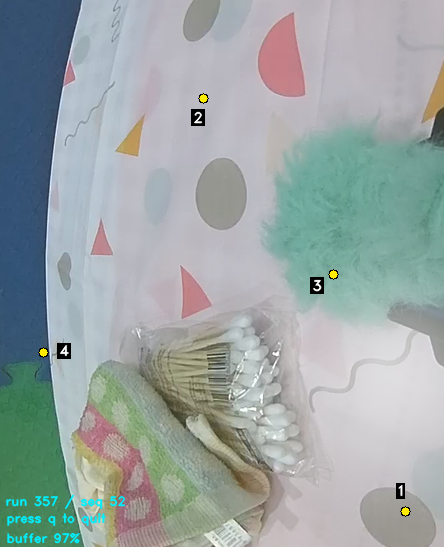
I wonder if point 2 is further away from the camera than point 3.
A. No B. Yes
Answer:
B
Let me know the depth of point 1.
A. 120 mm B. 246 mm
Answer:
A
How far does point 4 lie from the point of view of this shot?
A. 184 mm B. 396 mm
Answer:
B
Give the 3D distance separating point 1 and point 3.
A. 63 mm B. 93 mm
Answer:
B
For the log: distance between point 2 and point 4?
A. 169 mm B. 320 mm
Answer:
B
